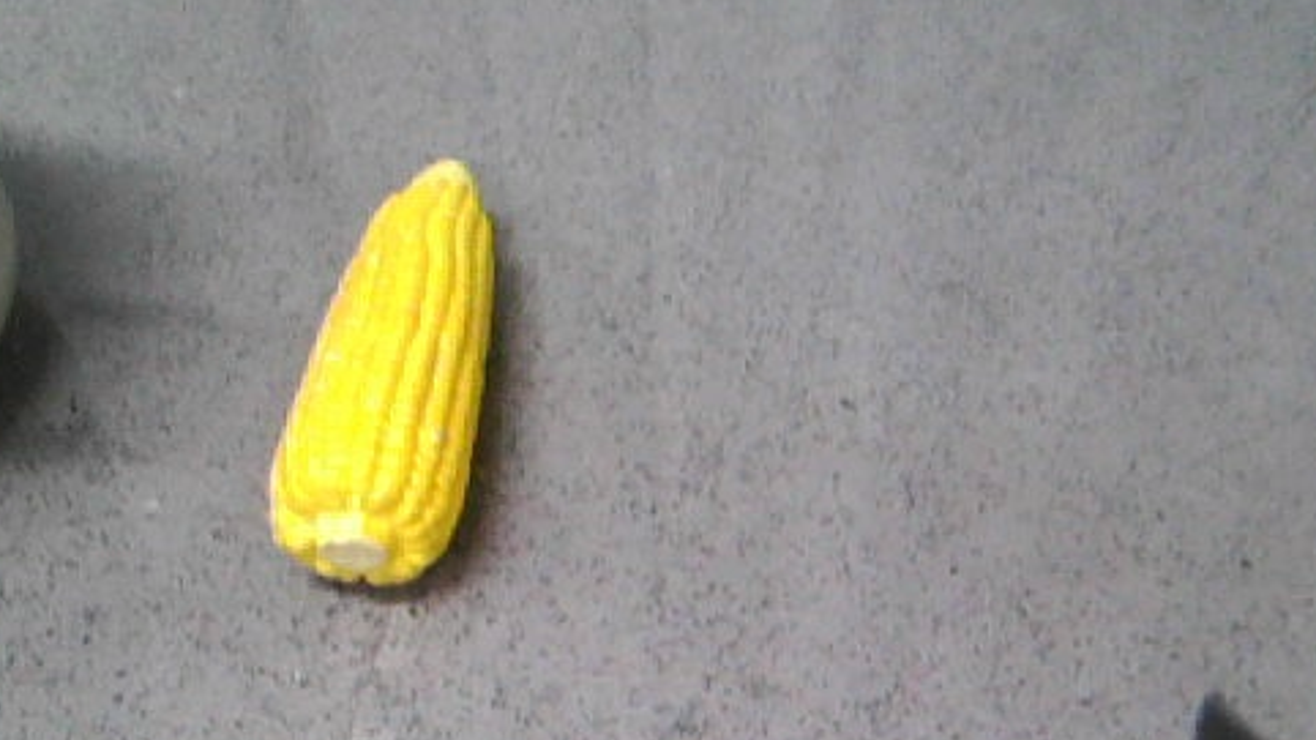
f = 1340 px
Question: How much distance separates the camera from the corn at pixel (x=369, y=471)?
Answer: Approximately 34.8 cm.

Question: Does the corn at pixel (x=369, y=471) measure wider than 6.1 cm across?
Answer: No.

